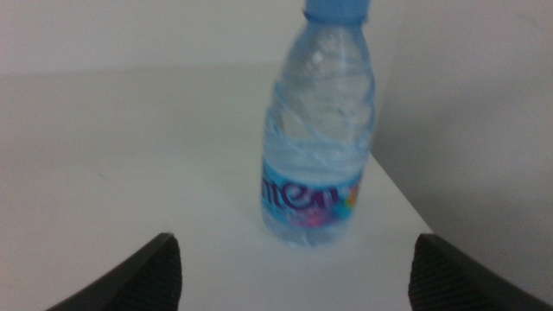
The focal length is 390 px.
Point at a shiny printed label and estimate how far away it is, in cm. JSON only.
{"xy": [308, 206], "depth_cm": 24.0}
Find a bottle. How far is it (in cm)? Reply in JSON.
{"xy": [312, 136], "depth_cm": 22.0}
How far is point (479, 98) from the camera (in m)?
0.414
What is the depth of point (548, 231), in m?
0.341
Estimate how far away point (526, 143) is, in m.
0.357
